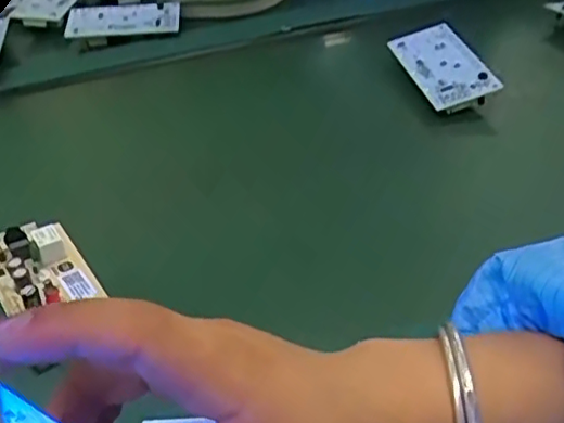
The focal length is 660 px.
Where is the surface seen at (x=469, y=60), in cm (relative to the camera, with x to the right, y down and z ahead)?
(14.9, -12.1, 53.1)

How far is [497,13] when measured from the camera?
66.6 cm

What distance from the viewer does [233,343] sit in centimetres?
19.0

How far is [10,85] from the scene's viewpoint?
602 millimetres

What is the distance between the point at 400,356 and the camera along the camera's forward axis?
24.1 cm

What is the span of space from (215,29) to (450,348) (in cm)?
50.2

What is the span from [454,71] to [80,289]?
12.97 inches

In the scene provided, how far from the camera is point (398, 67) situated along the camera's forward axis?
560 millimetres

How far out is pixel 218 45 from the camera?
2.098 ft

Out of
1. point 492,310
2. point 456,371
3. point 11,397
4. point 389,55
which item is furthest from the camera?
point 389,55

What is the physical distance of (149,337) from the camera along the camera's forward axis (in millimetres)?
170

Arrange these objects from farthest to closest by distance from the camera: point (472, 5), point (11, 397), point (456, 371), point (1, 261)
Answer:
point (472, 5) → point (1, 261) → point (456, 371) → point (11, 397)

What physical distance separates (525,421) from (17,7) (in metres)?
0.666

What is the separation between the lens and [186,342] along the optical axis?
0.578ft

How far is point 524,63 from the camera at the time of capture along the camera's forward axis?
0.641m

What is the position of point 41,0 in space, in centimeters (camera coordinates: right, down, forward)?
(-26.4, -23.2, 72.8)

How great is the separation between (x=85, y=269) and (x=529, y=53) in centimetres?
44.4

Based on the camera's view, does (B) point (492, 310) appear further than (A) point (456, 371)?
Yes

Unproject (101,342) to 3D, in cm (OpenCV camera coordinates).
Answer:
(-4.6, 3.3, 16.6)

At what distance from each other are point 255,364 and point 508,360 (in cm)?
10.8

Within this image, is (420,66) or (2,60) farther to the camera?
(2,60)

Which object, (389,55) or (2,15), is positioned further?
(2,15)

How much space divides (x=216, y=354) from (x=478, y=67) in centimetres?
40.9
